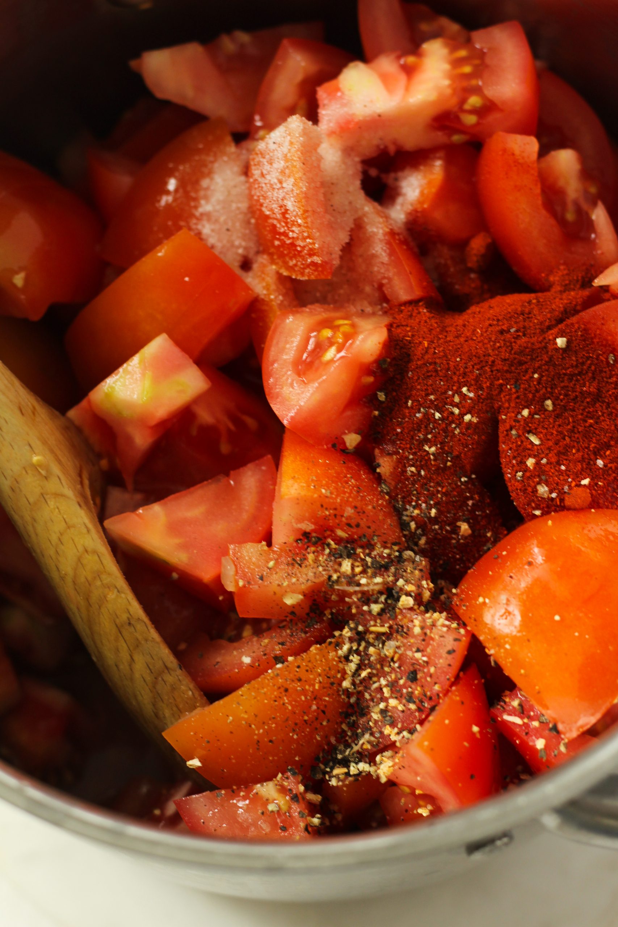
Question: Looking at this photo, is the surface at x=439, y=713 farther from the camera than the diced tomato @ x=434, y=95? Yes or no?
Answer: no

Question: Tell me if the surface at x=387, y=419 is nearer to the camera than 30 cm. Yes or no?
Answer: yes

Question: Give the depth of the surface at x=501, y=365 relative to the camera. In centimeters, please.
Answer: 19.2

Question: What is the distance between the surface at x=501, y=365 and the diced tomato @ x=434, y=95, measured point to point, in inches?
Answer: 2.4

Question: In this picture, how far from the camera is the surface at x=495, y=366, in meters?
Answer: 0.193

